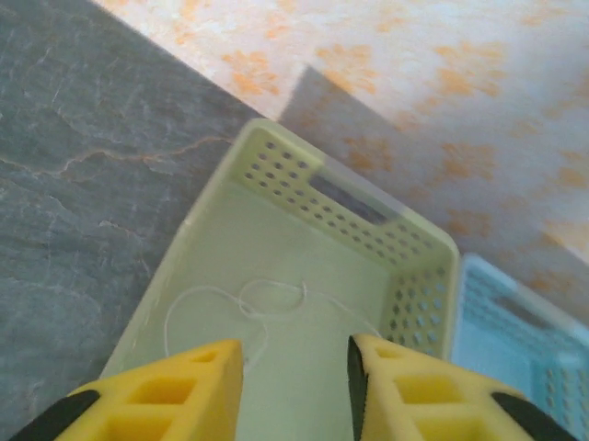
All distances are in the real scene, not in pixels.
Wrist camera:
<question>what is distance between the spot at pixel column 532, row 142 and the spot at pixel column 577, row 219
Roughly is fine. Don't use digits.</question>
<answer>eleven centimetres</answer>
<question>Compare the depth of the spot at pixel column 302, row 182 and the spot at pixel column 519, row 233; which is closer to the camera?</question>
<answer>the spot at pixel column 302, row 182</answer>
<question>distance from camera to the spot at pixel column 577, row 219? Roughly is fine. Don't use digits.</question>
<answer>thirty-five centimetres</answer>
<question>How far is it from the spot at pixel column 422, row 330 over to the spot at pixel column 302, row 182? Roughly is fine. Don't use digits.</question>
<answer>sixteen centimetres</answer>
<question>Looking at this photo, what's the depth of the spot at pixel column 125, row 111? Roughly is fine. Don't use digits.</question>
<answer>thirty-one centimetres</answer>
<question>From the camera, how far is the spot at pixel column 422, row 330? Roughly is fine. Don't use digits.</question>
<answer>twenty-nine centimetres</answer>
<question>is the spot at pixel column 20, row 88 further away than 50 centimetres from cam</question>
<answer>no</answer>
